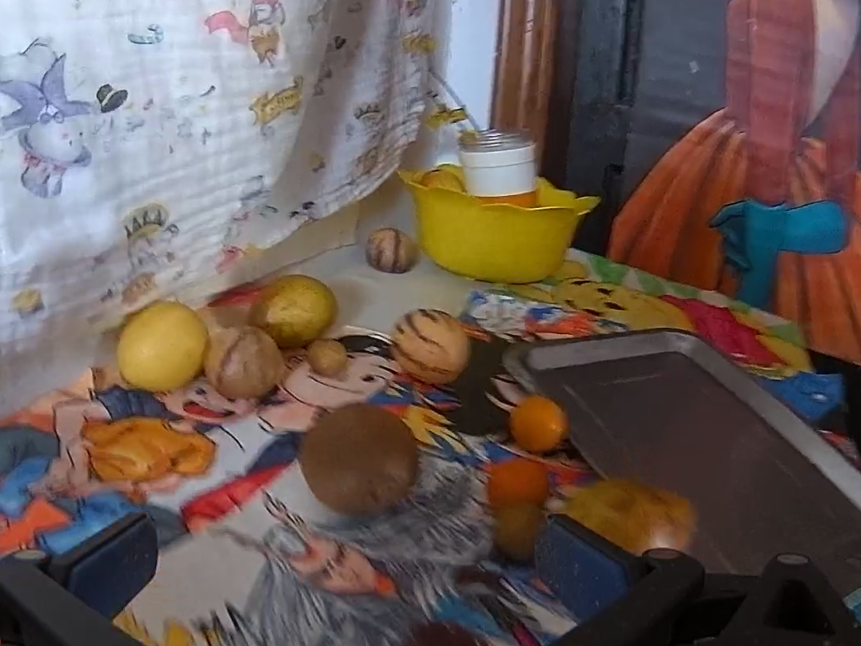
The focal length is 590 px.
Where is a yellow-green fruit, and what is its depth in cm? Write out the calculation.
Pixel: (294, 310)
Opposite edges: (264, 287), (326, 332)
Apparent size = √((326 − 264)² + (332 − 287)²) = 77 px
True size ≈ 5.6 cm
Depth = focal length × true size / apparent size = 590 × 5.6 / 77 = 42.9 cm
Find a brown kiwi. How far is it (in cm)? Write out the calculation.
Pixel: (360, 458)
Opposite edges: (309, 488), (411, 430)
Apparent size = √((411 − 309)² + (488 − 430)²) = 117 px
True size ≈ 5.5 cm
Depth = focal length × true size / apparent size = 590 × 5.5 / 117 = 27.7 cm
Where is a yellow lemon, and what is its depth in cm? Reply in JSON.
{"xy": [164, 346], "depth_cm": 34.9}
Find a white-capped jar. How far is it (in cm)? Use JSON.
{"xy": [498, 160], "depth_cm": 55.5}
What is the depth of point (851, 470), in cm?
29.5
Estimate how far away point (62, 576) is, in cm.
8.8
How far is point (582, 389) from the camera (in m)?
0.413
